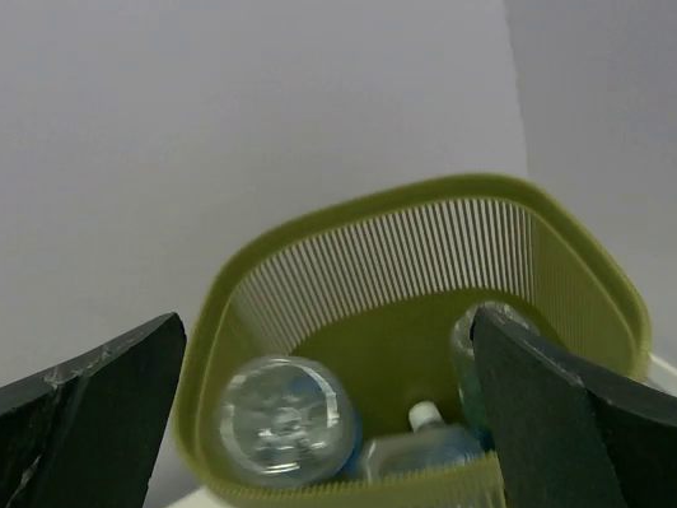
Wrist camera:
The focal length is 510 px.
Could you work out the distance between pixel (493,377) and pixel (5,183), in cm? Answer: 44.7
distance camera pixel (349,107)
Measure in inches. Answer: 20.1
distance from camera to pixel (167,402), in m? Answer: 0.135
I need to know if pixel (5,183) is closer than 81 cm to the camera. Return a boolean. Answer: True
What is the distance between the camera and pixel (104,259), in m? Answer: 0.479
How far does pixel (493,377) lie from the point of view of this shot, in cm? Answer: 12.7
